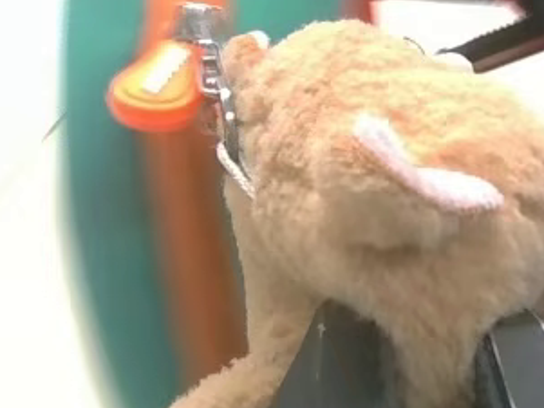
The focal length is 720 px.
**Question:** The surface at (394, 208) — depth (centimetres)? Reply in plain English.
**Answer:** The distance from the camera to the surface at (394, 208) is 7.1 centimetres.

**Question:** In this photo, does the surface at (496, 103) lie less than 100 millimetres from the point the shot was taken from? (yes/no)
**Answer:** yes

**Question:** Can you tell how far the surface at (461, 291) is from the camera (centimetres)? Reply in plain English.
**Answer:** The range from the camera to the surface at (461, 291) is 7.2 centimetres.

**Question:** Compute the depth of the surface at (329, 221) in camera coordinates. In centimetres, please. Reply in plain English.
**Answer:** Measured from the camera, the surface at (329, 221) is 7.5 centimetres away.

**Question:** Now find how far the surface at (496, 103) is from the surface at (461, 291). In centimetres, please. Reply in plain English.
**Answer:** As the crow flies, the surface at (461, 291) to the surface at (496, 103) is 2.4 centimetres.

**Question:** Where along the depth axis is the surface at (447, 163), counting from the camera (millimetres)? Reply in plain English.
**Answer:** Looking through the camera, the surface at (447, 163) is about 75 millimetres away.

